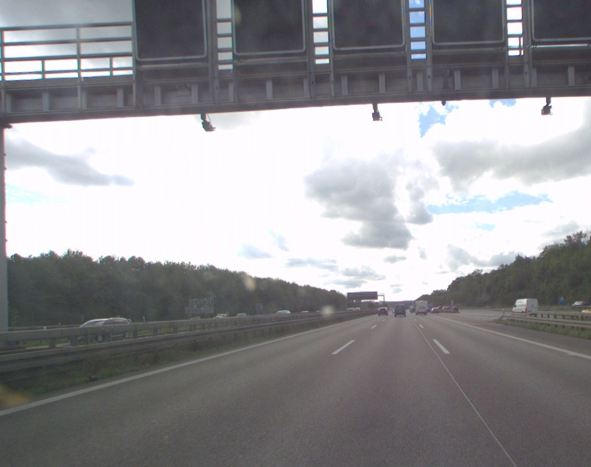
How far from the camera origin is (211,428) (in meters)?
5.59

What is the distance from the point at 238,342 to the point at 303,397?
520 inches

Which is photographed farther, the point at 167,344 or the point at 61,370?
the point at 167,344

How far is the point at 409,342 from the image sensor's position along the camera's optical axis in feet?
57.2

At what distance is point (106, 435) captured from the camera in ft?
18.7

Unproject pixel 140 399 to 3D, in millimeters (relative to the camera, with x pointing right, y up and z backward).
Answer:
(-2560, -2839, -7915)

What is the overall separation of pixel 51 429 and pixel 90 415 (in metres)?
0.72

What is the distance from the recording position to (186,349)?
17219 mm

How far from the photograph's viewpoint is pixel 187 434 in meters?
5.44

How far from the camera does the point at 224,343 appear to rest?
63.6ft

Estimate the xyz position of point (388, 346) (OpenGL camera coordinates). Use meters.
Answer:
(3.63, -4.31, -16.20)

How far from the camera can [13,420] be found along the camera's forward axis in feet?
23.0

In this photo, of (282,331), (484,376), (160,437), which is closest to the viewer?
(160,437)

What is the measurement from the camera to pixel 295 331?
27905 millimetres

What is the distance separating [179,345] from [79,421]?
30.5ft

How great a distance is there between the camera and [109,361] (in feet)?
40.5

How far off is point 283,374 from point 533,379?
5544mm

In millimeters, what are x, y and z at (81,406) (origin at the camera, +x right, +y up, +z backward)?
(-3331, -2810, -7669)

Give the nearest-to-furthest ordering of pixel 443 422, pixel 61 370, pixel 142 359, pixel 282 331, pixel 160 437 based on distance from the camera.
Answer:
pixel 443 422 < pixel 160 437 < pixel 61 370 < pixel 142 359 < pixel 282 331

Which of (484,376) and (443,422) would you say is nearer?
(443,422)

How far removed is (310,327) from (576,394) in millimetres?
27282

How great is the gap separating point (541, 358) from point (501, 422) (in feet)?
24.1
